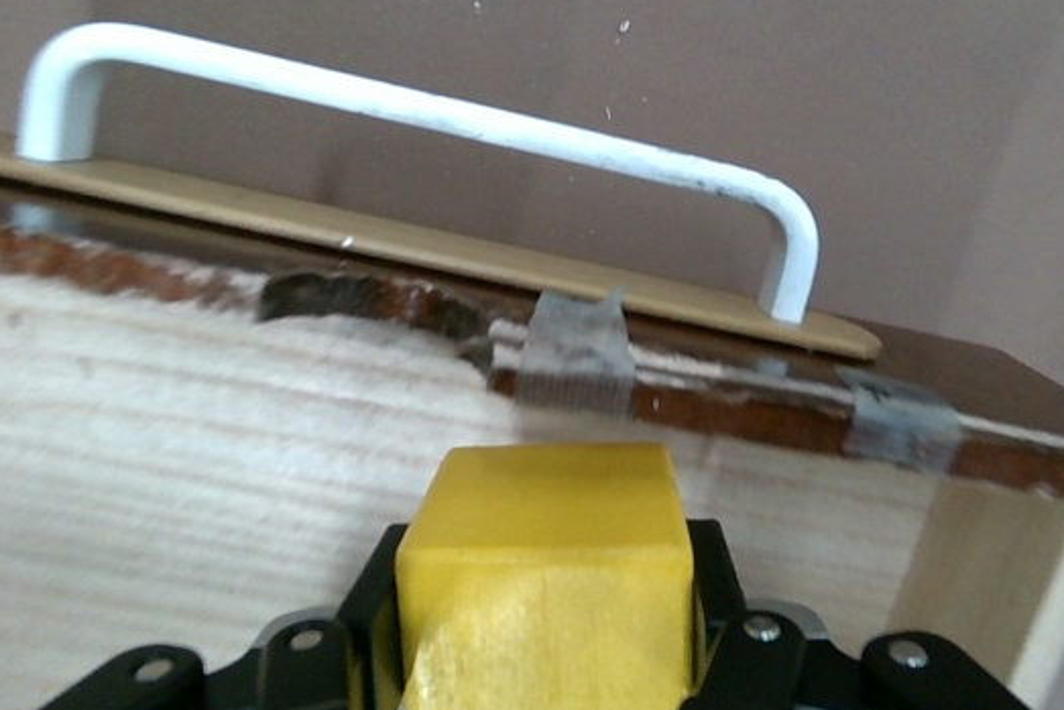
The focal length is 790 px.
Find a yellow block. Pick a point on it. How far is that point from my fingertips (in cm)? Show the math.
Where the fingertips would meet: pixel (553, 558), depth: about 16.4 cm
Yellow block: pixel (542, 595), depth: about 12.9 cm
Ahead = object depth - fingertip depth = 12.9 - 16.4 = -3.5 cm
Right of the fingertips: about 0.0 cm
Down from the fingertips: about -0.7 cm
Distance = sqrt(ahead^2 + right^2 + down^2) = sqrt((-3.5)^2 + 0.0^2 + (-0.7)^2) = 3.6 cm
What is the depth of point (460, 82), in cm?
29.2
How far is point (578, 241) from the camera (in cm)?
31.0
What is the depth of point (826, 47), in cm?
29.6
